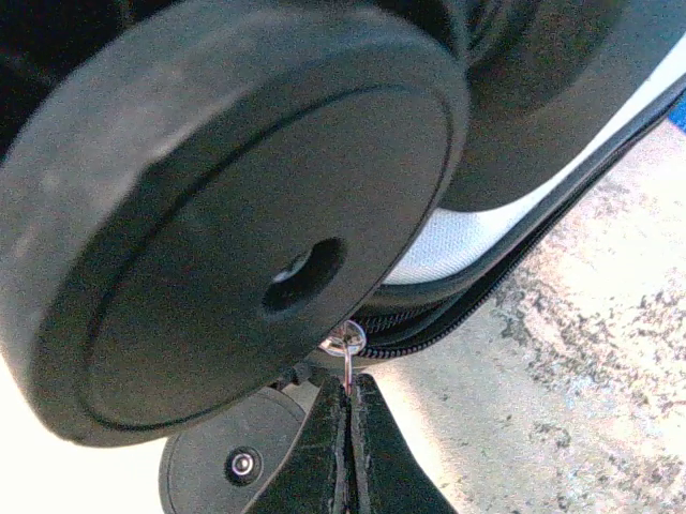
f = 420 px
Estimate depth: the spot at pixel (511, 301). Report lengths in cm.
27
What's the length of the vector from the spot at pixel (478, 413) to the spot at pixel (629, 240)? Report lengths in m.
0.20
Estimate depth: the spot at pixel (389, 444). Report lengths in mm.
63
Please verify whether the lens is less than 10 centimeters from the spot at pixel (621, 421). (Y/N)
N
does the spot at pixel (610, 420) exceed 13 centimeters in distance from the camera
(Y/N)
Y
